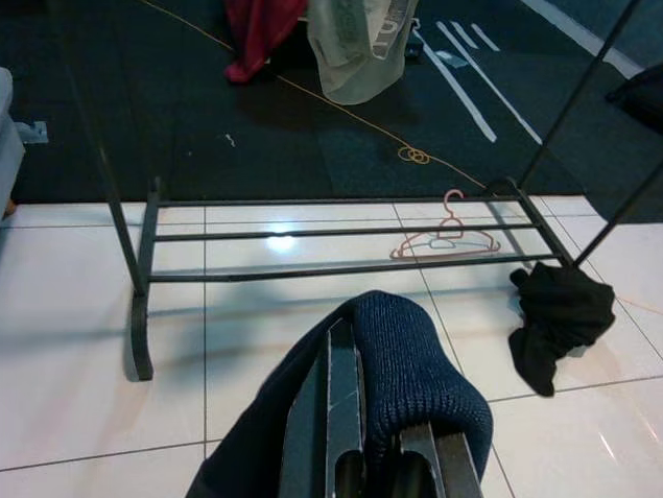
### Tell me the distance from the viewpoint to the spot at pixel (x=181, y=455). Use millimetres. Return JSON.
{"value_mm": 779}

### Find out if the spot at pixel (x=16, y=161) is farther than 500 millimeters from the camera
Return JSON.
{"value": true}

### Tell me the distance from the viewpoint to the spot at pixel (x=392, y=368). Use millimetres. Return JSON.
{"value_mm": 79}

